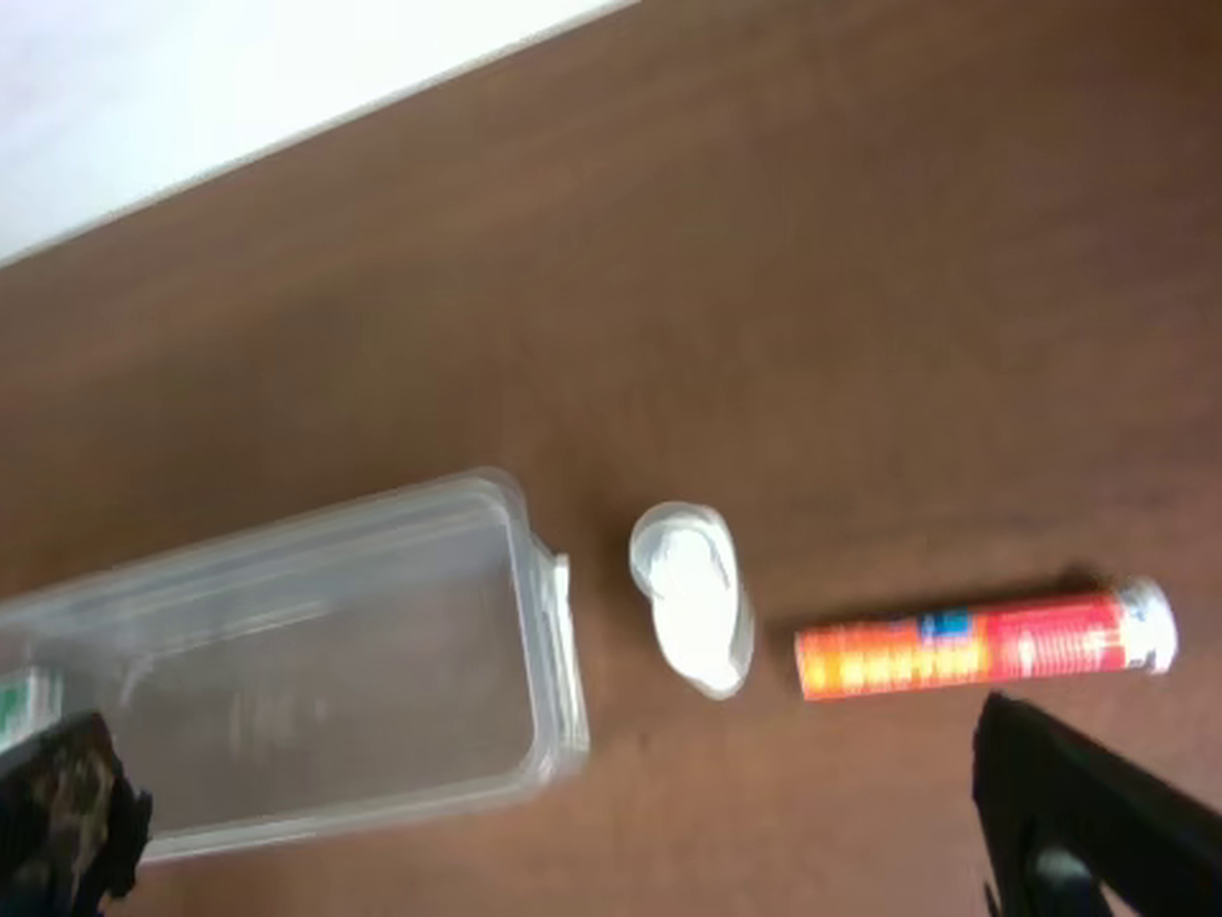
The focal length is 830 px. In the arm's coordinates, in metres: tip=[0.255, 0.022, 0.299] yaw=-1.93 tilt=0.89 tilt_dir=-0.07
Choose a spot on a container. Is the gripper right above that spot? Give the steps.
Container: at (319, 663)
Where the gripper would land: (751, 801)
Error right in the image ≈ -0.228 m
Error up in the image ≈ 0.072 m
Image right, in the arm's axes = (cos(yaw), sin(yaw)) = (cos(-1.93), sin(-1.93)) = (-0.352, -0.936)
Image up, in the arm's axes = (-sin(yaw), cos(yaw)) = (0.936, -0.352)
Move = error right · image right + error up · image up = -0.228 · (-0.352, -0.936) + 0.072 · (0.936, -0.352) = (0.148, 0.188) m
Goal = tip + move = (0.255, 0.022) + (0.148, 0.188) = (0.403, 0.210) m
Length of the move = √(0.148² + 0.188²) = 0.239 m
Lined up (within 0.02 m)? 0.239 ≥ 0.02, so no
